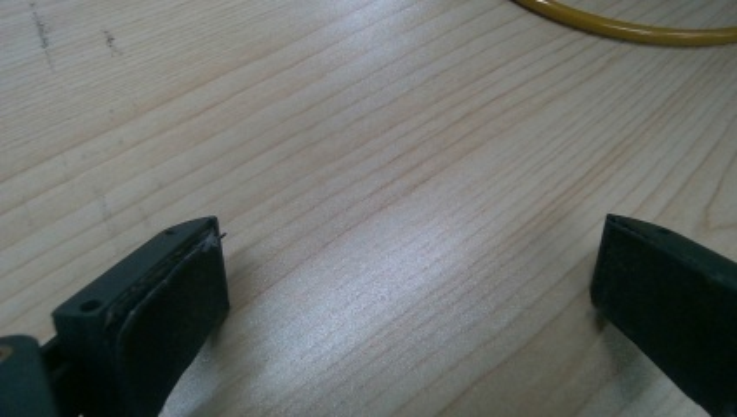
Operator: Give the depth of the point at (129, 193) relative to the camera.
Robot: 0.115 m
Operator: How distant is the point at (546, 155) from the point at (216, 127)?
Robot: 0.108 m
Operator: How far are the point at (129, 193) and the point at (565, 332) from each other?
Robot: 0.131 m
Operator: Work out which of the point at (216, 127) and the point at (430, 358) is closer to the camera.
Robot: the point at (430, 358)
